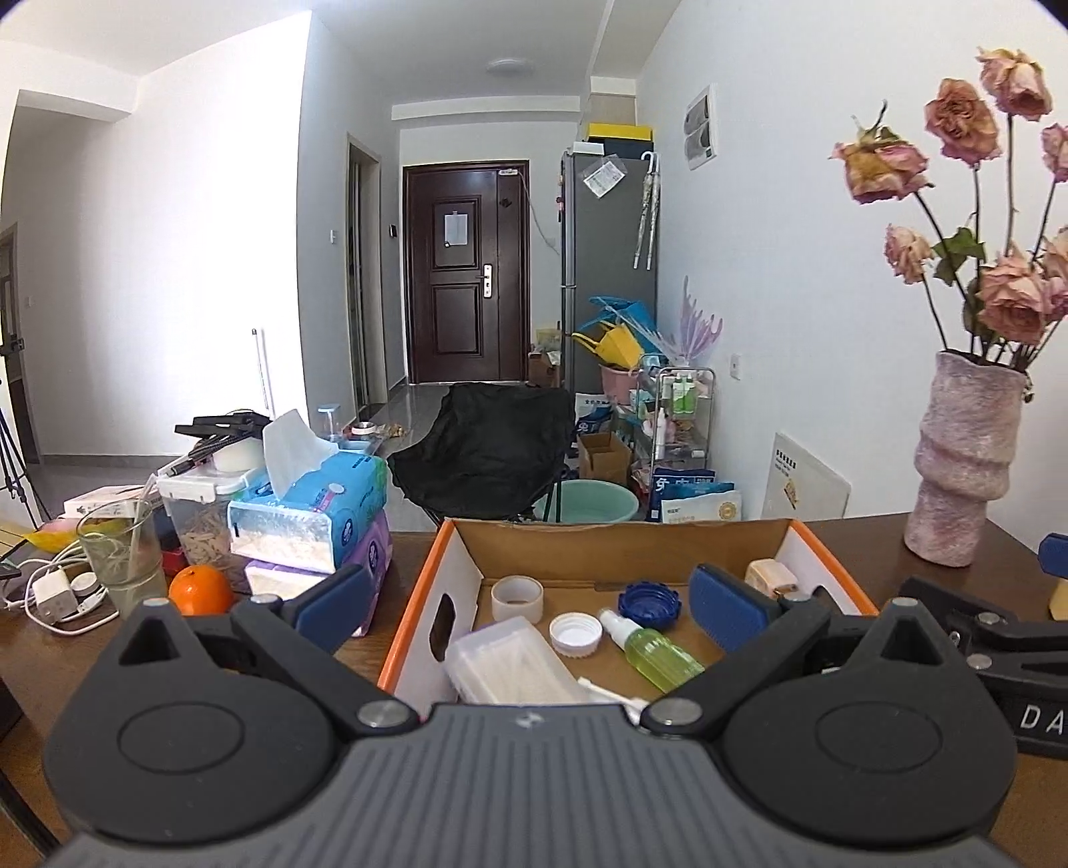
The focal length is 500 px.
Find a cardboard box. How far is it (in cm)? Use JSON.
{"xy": [602, 453], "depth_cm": 228.0}
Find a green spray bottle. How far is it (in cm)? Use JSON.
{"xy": [651, 652], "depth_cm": 32.3}
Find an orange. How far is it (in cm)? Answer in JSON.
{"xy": [198, 589], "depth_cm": 34.2}
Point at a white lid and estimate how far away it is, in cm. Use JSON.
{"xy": [576, 634], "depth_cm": 36.4}
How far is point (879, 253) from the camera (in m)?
0.84
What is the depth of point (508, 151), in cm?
391.3
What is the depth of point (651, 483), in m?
1.95
